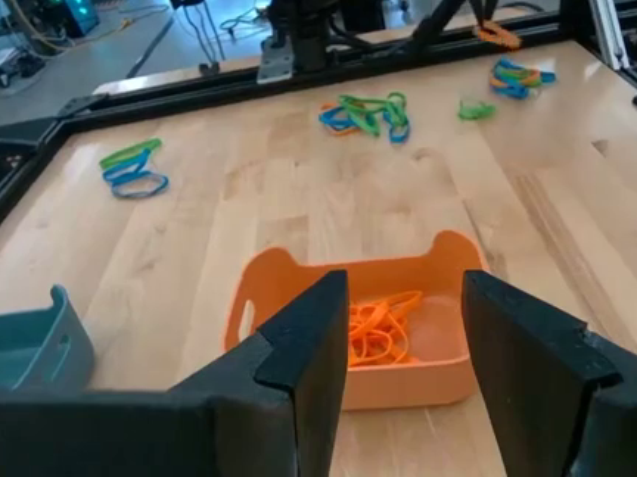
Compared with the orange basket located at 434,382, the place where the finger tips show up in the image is higher.
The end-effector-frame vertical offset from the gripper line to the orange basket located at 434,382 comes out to 11.3 cm down.
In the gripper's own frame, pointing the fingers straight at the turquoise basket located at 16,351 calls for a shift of 27.4 cm left and 16.3 cm down.
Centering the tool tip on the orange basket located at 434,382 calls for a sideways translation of 2.7 cm right.
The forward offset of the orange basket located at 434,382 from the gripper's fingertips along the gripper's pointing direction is 11.1 cm.
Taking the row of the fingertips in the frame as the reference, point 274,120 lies above it.
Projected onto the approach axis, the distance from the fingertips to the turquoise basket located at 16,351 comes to 20.5 cm.
